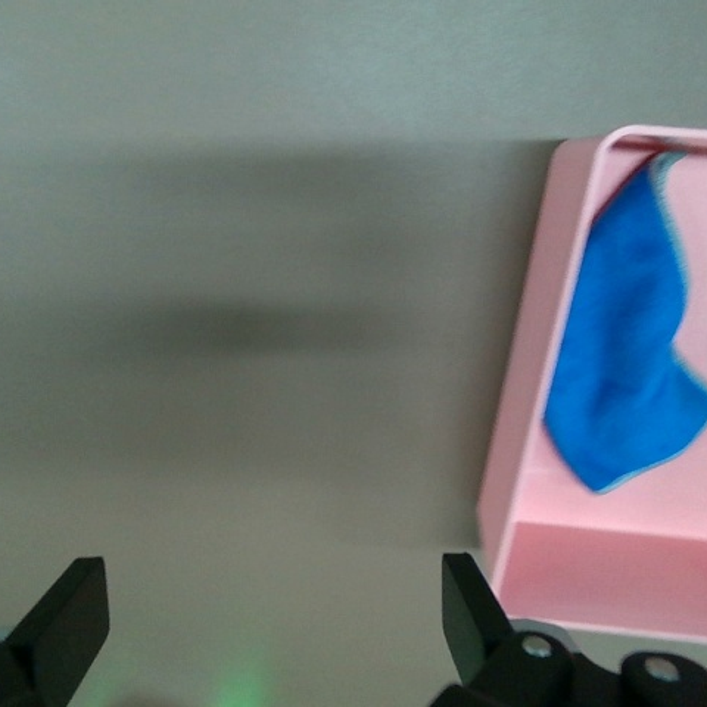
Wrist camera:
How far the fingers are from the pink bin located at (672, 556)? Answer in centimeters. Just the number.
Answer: 42.5
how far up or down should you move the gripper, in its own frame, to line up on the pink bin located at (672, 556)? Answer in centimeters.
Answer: 13.3 down
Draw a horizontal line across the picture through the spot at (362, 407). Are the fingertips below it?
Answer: yes
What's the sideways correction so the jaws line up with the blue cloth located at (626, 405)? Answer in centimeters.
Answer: 23.5 right
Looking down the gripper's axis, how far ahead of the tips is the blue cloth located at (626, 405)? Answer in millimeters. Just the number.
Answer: 238
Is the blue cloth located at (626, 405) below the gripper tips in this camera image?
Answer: no
